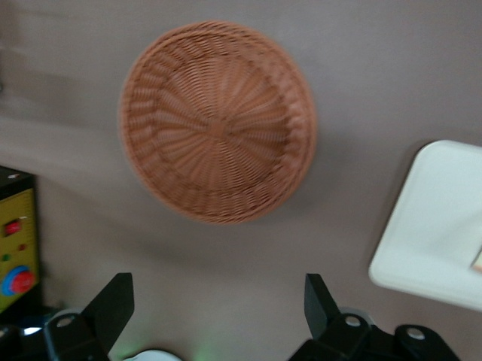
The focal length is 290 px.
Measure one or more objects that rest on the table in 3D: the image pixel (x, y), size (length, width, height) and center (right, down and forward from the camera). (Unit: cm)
round wicker basket: [218, 121], [28.5, 28.2, 5.4], [-3.6, -7.9, 45.1] cm

